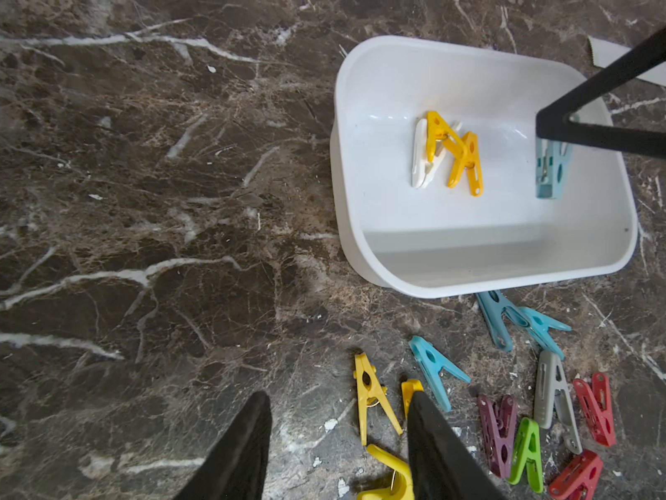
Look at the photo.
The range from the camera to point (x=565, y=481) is 229 mm.
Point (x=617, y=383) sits 270 mm from the camera.
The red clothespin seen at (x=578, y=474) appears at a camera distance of 229 mm.
